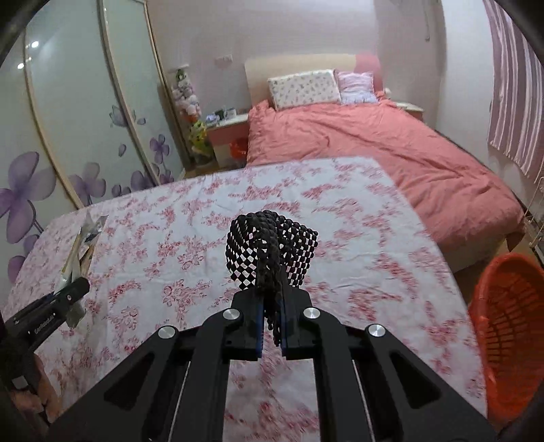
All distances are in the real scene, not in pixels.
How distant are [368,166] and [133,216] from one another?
1.628 ft

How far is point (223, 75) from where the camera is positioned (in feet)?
5.814

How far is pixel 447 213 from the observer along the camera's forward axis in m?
0.556

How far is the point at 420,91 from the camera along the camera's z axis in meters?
1.836

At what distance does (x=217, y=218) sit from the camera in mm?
323

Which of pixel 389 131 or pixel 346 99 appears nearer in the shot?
pixel 389 131

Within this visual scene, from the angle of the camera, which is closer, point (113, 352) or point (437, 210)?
point (113, 352)

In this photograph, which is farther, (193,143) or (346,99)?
(193,143)

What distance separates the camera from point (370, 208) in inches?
11.37

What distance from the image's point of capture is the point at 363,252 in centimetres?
23.4

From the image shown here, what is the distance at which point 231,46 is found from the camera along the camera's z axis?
1.560 m

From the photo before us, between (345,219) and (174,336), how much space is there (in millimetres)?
261

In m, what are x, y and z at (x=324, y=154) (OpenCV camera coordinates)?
(0.253, -0.320, 0.954)

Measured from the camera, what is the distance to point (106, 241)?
330mm

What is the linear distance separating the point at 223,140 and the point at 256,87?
0.649m

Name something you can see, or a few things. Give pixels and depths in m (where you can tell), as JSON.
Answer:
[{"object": "bed", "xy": [374, 153]}, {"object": "nightstand", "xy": [227, 135], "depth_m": 1.897}, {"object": "wardrobe", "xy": [85, 112]}]

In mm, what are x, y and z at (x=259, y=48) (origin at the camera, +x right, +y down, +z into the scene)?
(-125, -1766, 1598)

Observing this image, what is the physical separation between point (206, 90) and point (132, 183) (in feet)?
4.223
